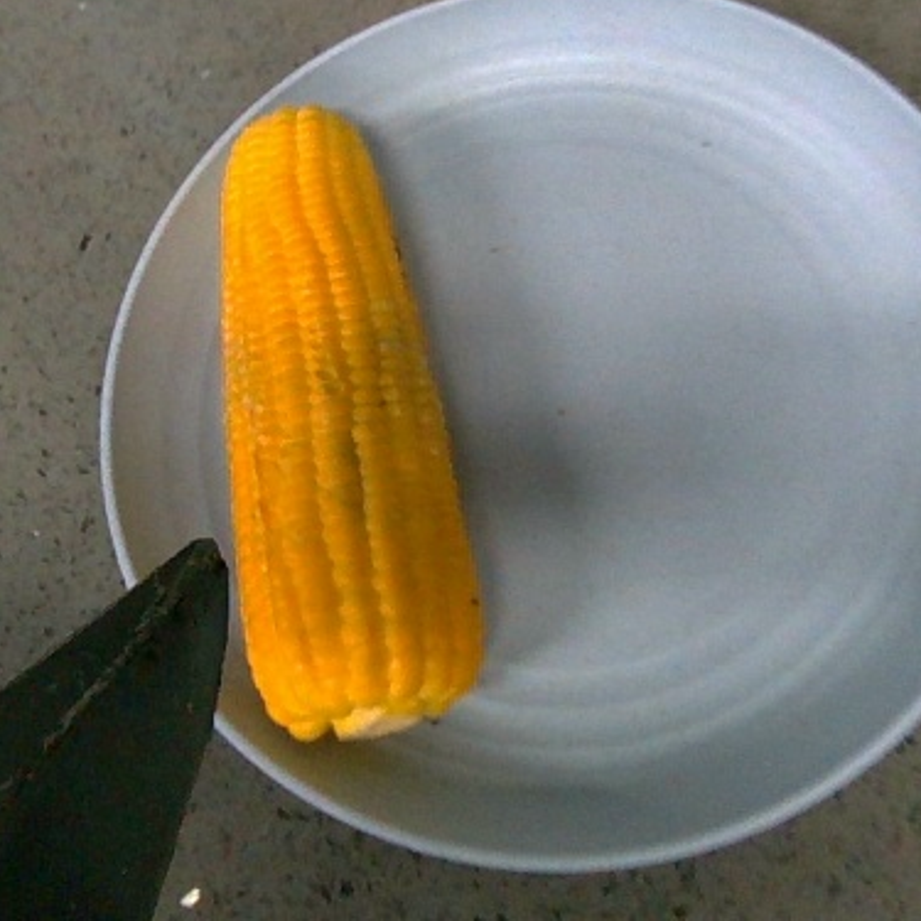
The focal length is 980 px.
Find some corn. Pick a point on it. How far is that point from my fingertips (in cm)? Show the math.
Where the fingertips would meet: pixel (625, 562), depth ≈ 10.0 cm
Corn: pixel (359, 600), depth ≈ 19.5 cm
Forward = object depth - fingertip depth = 19.5 - 10.0 = 9.5 cm
Right of the fingertips ≈ -4.6 cm
Down from the fingertips ≈ 2.9 cm
Distance = √(forward² + right² + down²) = √(9.5² + (-4.6)² + 2.9²) = 10.9 cm
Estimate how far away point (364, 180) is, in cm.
25.1
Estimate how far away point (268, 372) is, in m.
0.218
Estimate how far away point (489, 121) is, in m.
0.287
